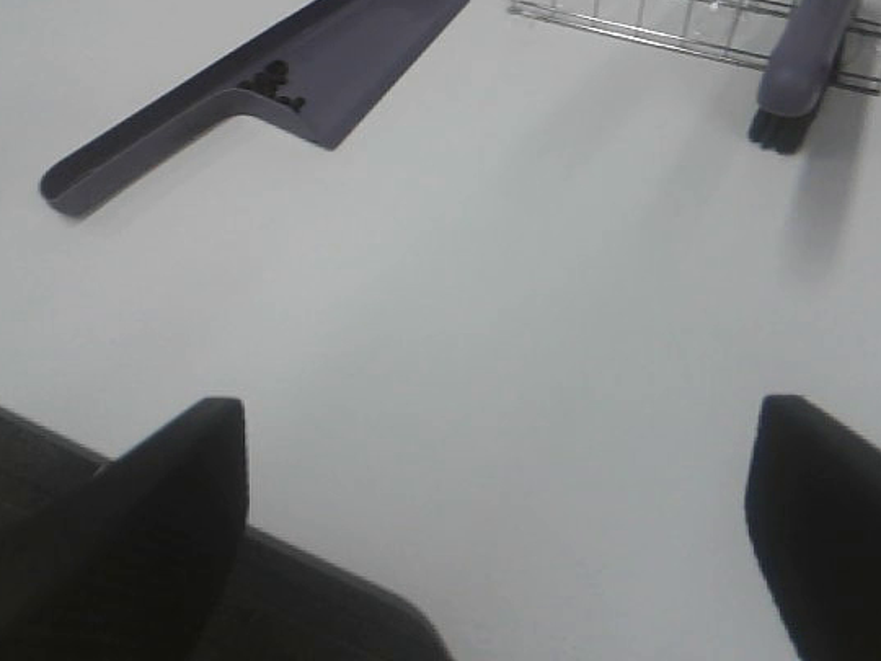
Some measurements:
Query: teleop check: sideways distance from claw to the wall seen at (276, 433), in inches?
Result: I can't answer that: there isn't a wall in the photo.
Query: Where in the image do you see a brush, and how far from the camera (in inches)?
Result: (814, 17), 18.3 inches
